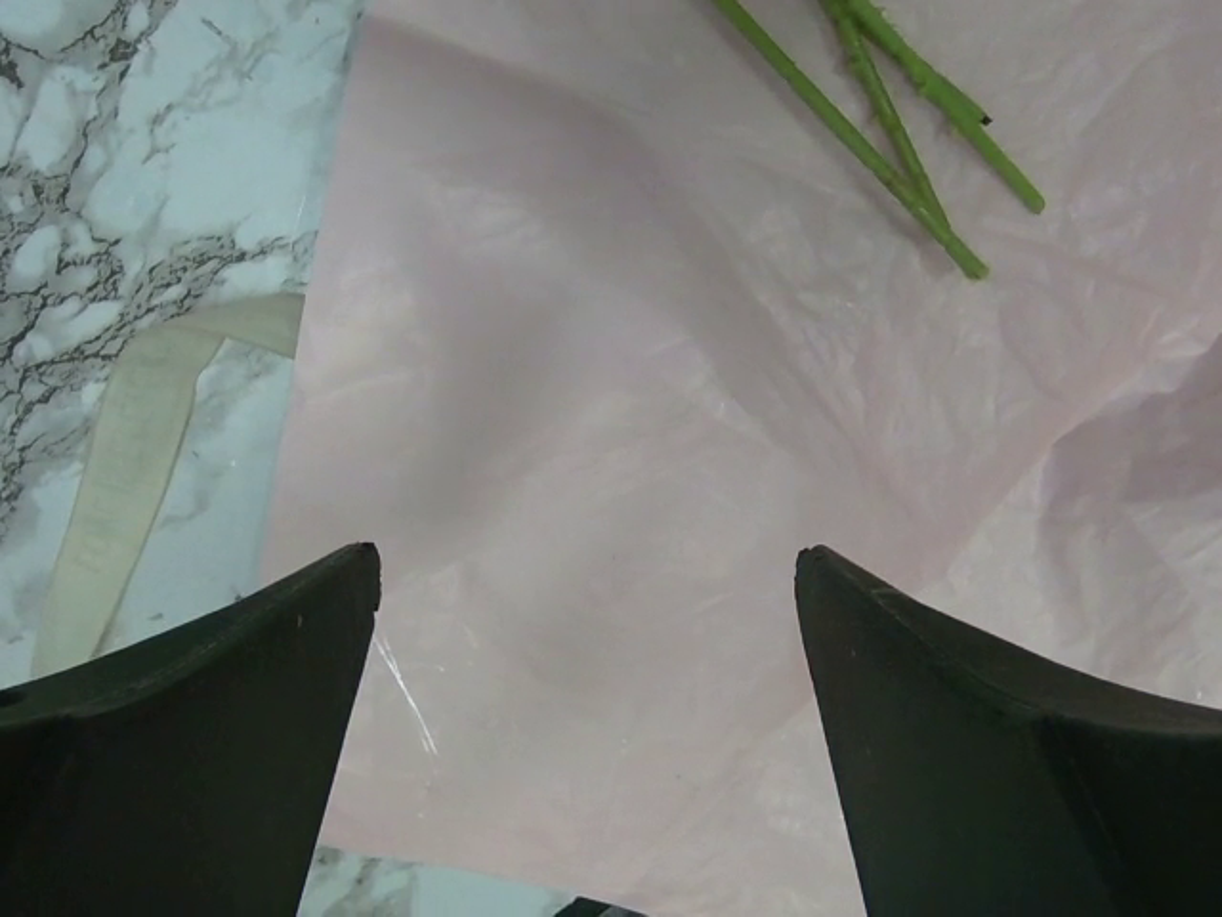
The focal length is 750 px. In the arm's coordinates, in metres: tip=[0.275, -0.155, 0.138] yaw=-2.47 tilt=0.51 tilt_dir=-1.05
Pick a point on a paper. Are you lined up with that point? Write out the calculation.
Paper: pixel (631, 352)
Going straight down, the gripper lands at: (569, 393)
Offset right in the picture ≈ 0.023 m
Offset up in the picture ≈ 0.014 m
Picture right, in the arm's axes = (cos(yaw), sin(yaw)) = (cos(-2.47), sin(-2.47)) = (-0.783, -0.622)
Picture up, in the arm's axes = (-sin(yaw), cos(yaw)) = (0.622, -0.783)
Move = offset right · picture right + offset up · picture up = 0.023 · (-0.783, -0.622) + 0.014 · (0.622, -0.783) = (-0.009, -0.025) m
New position = tip + move = (0.275, -0.155) + (-0.009, -0.025) = (0.266, -0.180) m
Length of the move = √((-0.009)² + (-0.025)²) = 0.027 m
Lined up (within 0.02 m)? 0.027 ≥ 0.02, so no
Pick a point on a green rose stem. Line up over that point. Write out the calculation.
Green rose stem: pixel (825, 113)
Going straight down, the gripper lands at: (569, 393)
Offset right in the picture ≈ 0.082 m
Offset up in the picture ≈ 0.089 m
Picture right, in the arm's axes = (cos(yaw), sin(yaw)) = (cos(-2.47), sin(-2.47)) = (-0.783, -0.622)
Picture up, in the arm's axes = (-sin(yaw), cos(yaw)) = (0.622, -0.783)
Move = offset right · picture right + offset up · picture up = 0.082 · (-0.783, -0.622) + 0.089 · (0.622, -0.783) = (-0.009, -0.121) m
New position = tip + move = (0.275, -0.155) + (-0.009, -0.121) = (0.266, -0.276) m
Length of the move = √((-0.009)² + (-0.121)²) = 0.121 m
Lined up already (within 0.02 m)? 0.121 ≥ 0.02, so no
